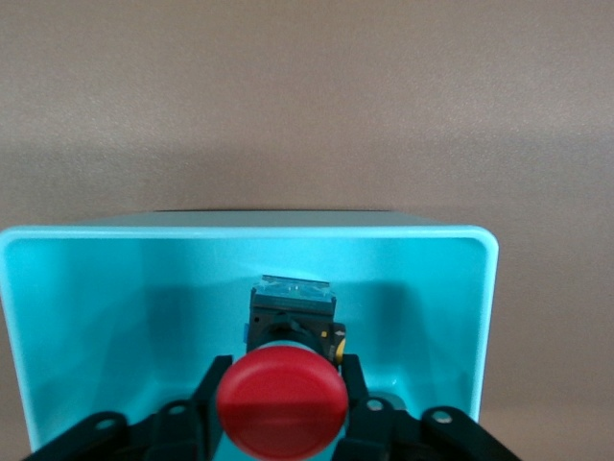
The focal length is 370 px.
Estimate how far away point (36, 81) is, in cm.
15.8
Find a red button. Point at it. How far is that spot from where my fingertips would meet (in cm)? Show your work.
Where the fingertips would meet: pixel (286, 375), depth: about 16.4 cm
Red button: pixel (282, 396), depth: about 10.5 cm
Ahead = object depth - fingertip depth = 10.5 - 16.4 = -5.9 cm
Right of the fingertips: about 0.3 cm
Down from the fingertips: about -1.7 cm
Total distance = sqrt(ahead^2 + right^2 + down^2) = sqrt((-5.9)^2 + 0.3^2 + (-1.7)^2) = 6.1 cm
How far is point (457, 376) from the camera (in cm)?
12.4
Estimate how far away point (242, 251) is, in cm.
17.5
